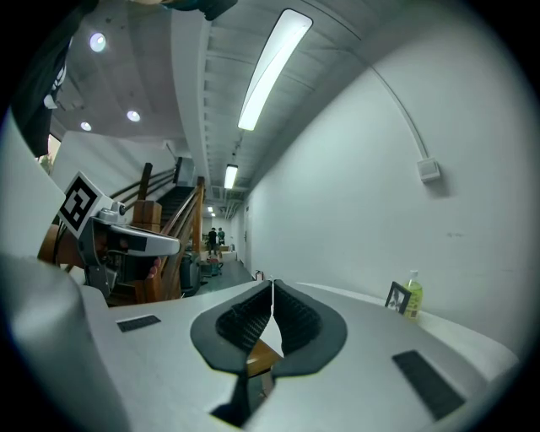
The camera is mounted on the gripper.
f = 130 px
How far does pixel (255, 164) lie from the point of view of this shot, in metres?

2.846 m.

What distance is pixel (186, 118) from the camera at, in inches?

45.5 in.

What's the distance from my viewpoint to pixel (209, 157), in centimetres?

237.0 cm.

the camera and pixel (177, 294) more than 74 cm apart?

Yes.

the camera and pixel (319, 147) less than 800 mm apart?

No.

